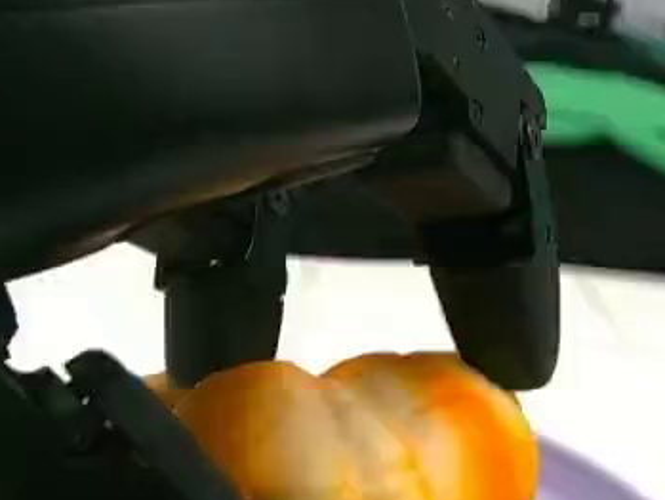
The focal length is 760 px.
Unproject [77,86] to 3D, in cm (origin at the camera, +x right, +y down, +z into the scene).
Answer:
(-2.0, -1.2, 6.3)

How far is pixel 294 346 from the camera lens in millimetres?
363

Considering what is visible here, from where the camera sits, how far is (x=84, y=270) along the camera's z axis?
16.52 inches

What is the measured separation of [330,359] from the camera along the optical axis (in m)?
0.354

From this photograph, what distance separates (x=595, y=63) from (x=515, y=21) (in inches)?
5.21

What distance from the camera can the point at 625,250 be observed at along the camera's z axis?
0.500 metres

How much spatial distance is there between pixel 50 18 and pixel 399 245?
432 mm

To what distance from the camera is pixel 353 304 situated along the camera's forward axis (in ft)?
1.357

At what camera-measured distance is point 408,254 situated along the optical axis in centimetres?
49.0

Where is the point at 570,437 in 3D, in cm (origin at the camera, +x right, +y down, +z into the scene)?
(10.3, 8.1, 30.9)

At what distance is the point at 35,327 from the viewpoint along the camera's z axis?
35.5 cm

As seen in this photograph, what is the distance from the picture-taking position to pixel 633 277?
503 mm

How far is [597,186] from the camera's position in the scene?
491 mm

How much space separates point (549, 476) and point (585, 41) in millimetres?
684

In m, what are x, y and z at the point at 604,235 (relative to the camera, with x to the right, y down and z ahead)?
(0.185, -0.010, 0.498)
